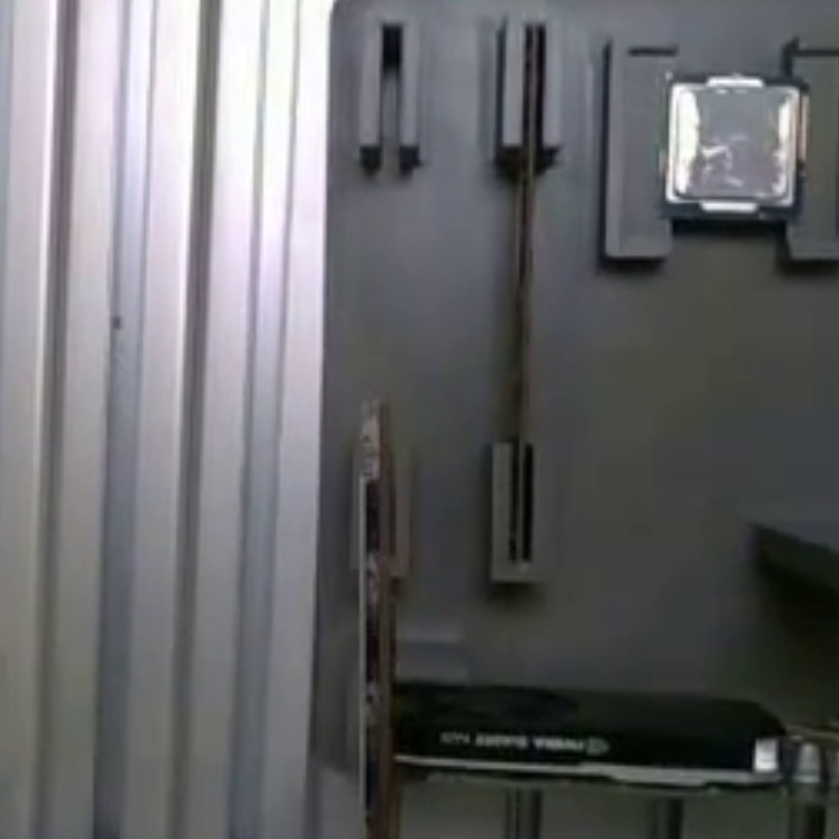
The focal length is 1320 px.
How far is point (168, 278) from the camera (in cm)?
36.3
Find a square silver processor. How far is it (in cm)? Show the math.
Location: (734, 124)
Endpoints: (734, 78), (734, 218)
Span in the image = 218 - 78 = 140 px
Real span ≈ 3.5 cm
Depth = focal length * real span / span in the image = 1320 * 3.5 / 140 = 33.0 cm
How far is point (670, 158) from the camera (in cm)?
33.5
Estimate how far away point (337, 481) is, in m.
0.36
